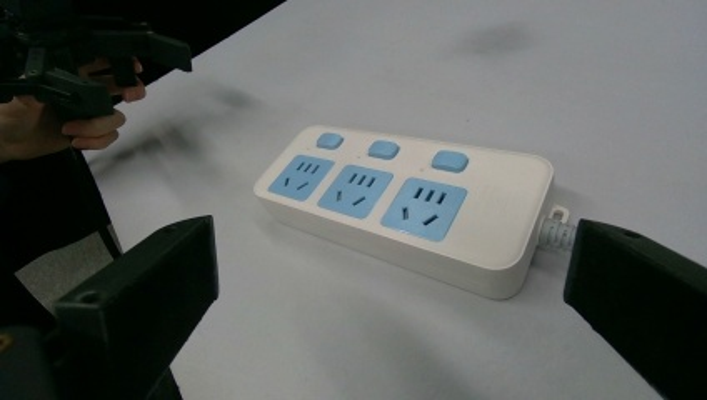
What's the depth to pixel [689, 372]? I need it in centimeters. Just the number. 6.3
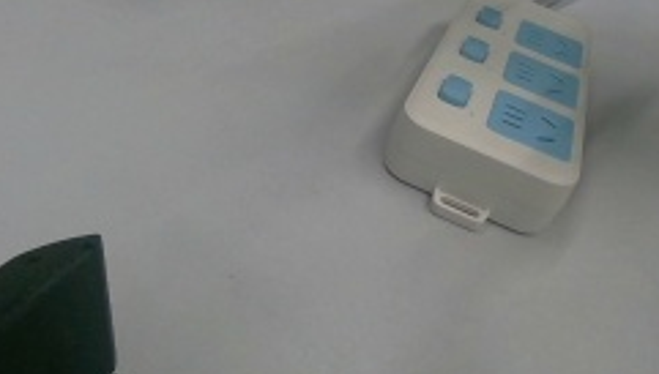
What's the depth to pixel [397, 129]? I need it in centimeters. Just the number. 22.9
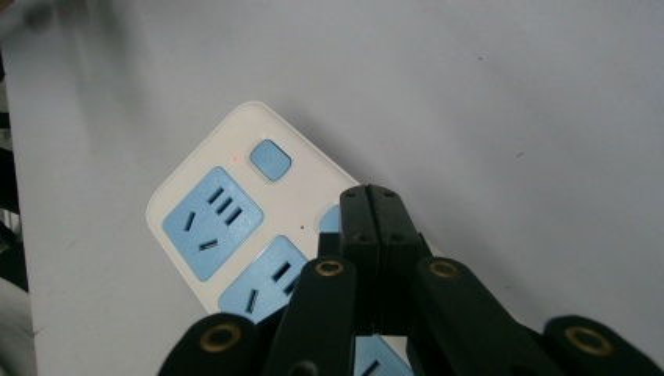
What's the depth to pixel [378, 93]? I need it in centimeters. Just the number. 16.2
